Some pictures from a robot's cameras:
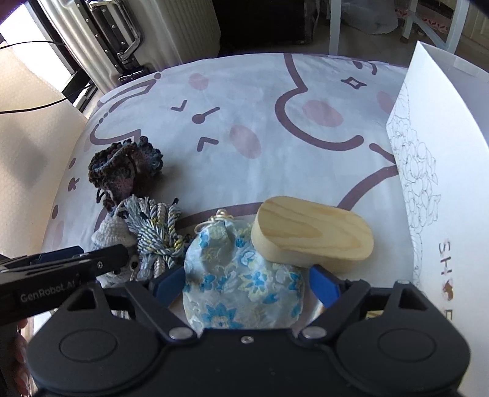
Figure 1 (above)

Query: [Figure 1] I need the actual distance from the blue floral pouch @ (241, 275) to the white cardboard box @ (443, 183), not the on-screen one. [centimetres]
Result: It's about 15.8 cm.
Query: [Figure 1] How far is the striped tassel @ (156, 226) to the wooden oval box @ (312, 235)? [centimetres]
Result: Somewhere around 11.9 cm.
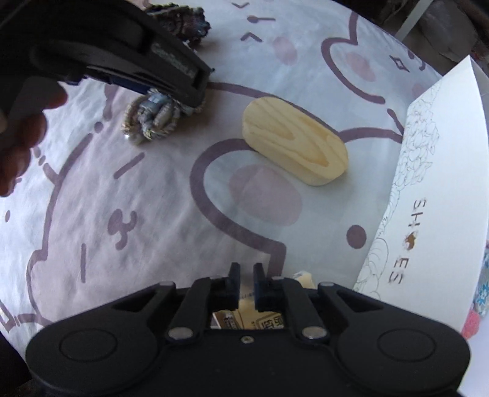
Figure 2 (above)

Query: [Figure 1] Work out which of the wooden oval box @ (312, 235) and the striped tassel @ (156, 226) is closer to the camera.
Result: Should be the wooden oval box.
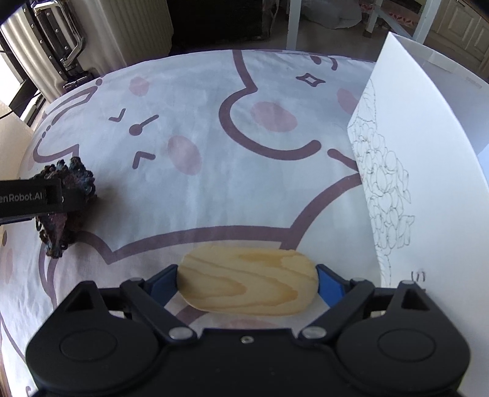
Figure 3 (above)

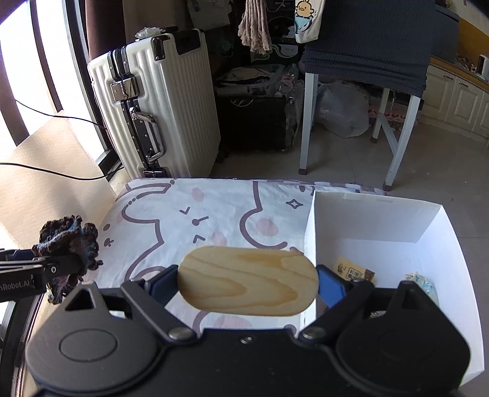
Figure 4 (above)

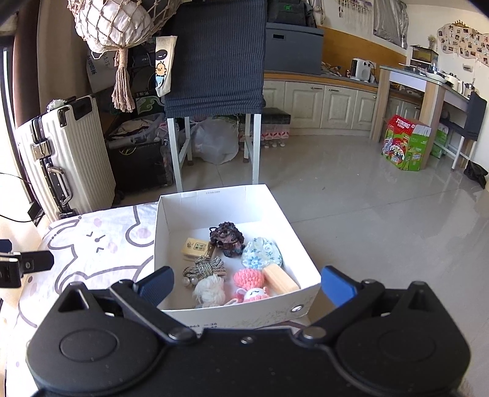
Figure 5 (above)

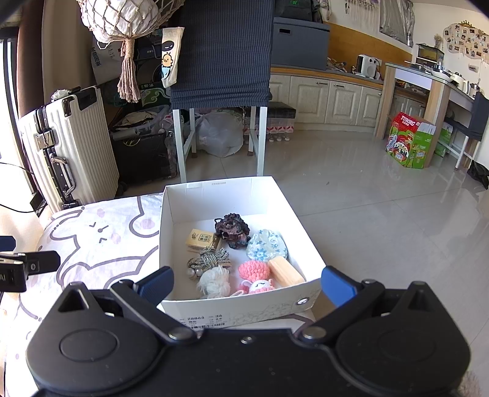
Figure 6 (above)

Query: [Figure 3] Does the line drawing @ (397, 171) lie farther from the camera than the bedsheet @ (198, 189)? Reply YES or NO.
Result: NO
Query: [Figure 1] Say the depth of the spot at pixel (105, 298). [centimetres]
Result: The depth is 6.7 cm.
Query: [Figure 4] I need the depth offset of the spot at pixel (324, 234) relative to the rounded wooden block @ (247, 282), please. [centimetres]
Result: It's 29.4 cm deeper.
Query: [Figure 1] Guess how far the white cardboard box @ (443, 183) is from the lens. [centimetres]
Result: About 11.3 cm.
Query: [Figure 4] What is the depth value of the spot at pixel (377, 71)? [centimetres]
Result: I'd say 45.4 cm.
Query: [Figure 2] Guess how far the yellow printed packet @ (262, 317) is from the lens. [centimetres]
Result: About 14.1 cm.
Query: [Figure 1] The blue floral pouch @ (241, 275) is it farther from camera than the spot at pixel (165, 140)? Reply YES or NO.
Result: NO
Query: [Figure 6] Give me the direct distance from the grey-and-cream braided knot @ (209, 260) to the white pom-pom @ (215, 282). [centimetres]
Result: Looks like 6.0 cm.
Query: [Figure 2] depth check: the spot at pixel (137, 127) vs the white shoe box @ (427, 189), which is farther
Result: The spot at pixel (137, 127).
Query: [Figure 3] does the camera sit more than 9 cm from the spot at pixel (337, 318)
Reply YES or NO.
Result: NO
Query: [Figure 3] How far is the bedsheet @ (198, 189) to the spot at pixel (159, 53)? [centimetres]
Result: They're about 44.1 cm apart.
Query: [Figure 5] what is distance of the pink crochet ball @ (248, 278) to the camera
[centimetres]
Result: 42.2 cm, roughly.
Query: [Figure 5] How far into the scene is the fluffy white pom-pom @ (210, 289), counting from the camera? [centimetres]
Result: 40.0 cm from the camera.
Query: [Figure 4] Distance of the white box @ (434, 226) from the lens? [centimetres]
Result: Close to 32.6 cm.
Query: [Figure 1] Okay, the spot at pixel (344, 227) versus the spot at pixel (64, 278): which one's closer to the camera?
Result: The spot at pixel (64, 278) is closer.
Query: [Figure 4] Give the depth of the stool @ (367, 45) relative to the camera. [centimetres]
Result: Around 41.1 cm.
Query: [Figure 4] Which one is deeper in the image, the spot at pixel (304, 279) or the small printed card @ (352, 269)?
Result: The small printed card @ (352, 269) is the farther one.
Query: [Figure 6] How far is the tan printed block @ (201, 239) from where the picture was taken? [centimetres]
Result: That's 49.8 cm.
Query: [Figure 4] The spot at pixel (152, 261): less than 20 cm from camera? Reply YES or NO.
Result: NO
